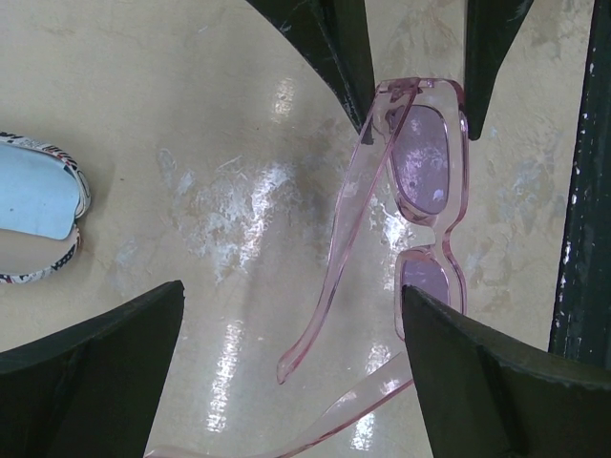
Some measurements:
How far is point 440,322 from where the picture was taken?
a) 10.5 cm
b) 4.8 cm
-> a
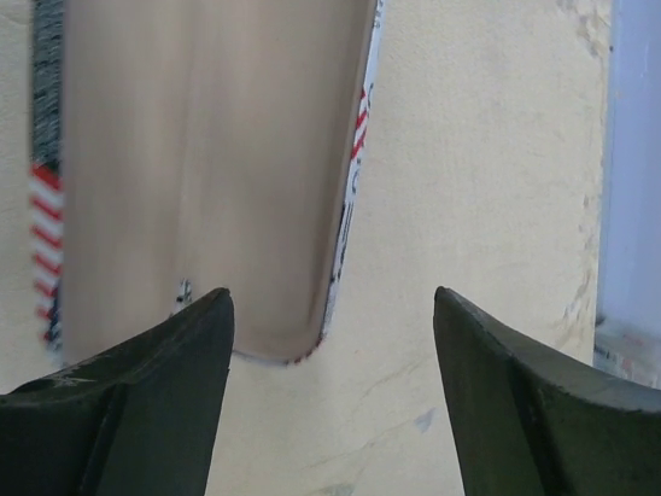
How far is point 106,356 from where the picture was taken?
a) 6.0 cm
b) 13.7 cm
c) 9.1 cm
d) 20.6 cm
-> c
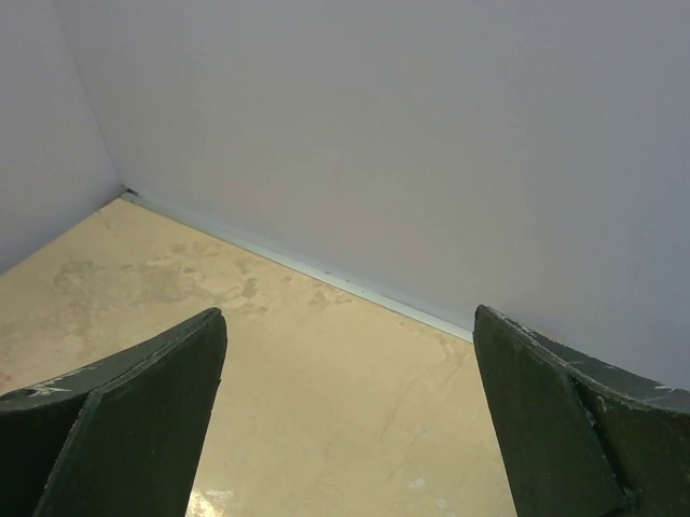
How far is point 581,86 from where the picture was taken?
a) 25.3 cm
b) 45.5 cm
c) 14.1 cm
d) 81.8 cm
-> b
